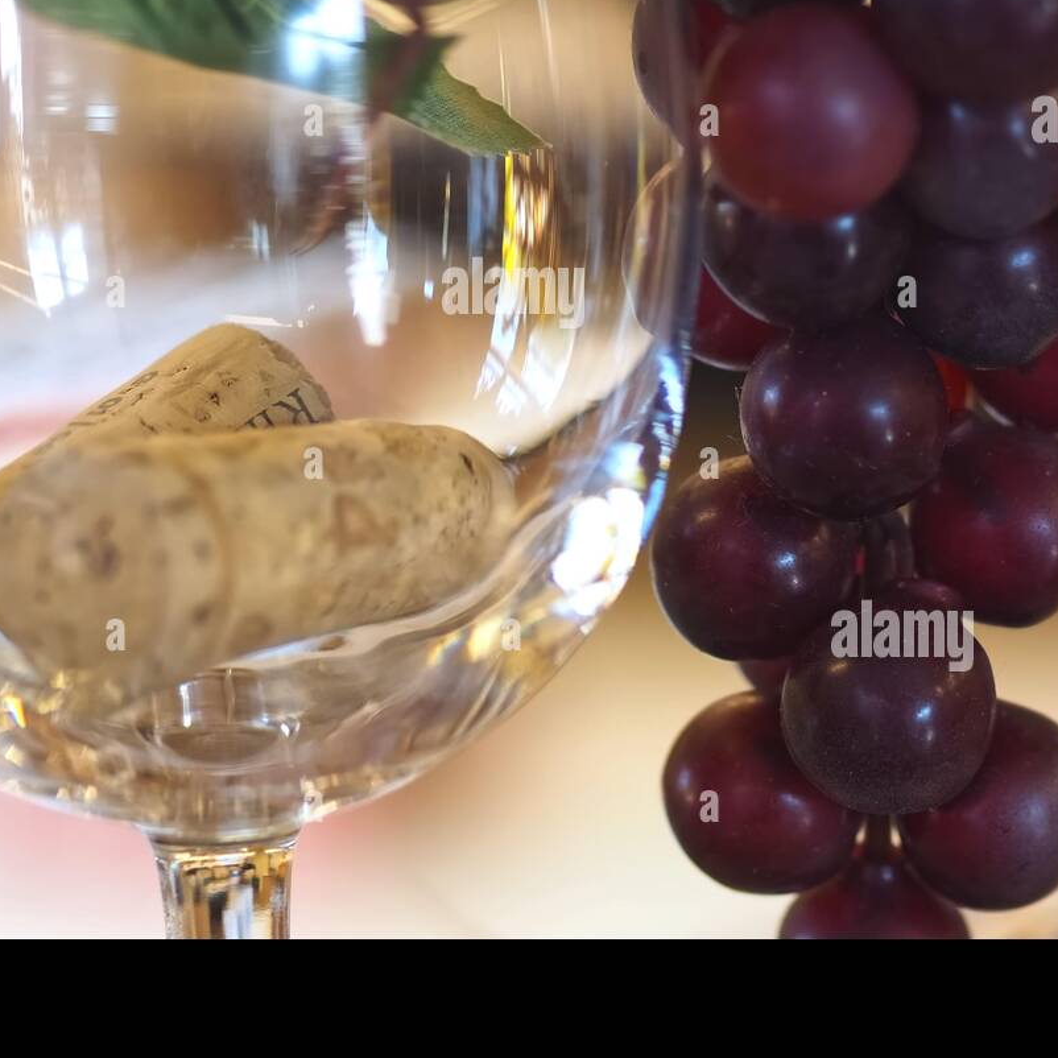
<question>What's the camera depth reading for the dark grape at (x=889, y=710)?
1: 242 millimeters
2: 115 millimeters
3: 55 millimeters</question>
<answer>1</answer>
<question>Estimate the camera's range to the cork at (x=232, y=544).
1: 112 millimeters
2: 212 millimeters</question>
<answer>2</answer>
<question>Distance of the dark grape at (x=889, y=710) relative to the cork at (x=232, y=544)?
1: 347 millimeters
2: 65 millimeters
3: 114 millimeters
4: 199 millimeters</question>
<answer>2</answer>
<question>Work out how far the surface at (x=164, y=747) is from the surface at (x=971, y=185).
1: 136 millimeters
2: 82 millimeters</question>
<answer>2</answer>
<question>Compute the depth of the surface at (x=930, y=252) in camera coordinates.
1: 240 millimeters
2: 673 millimeters
3: 401 millimeters
4: 143 millimeters</question>
<answer>1</answer>
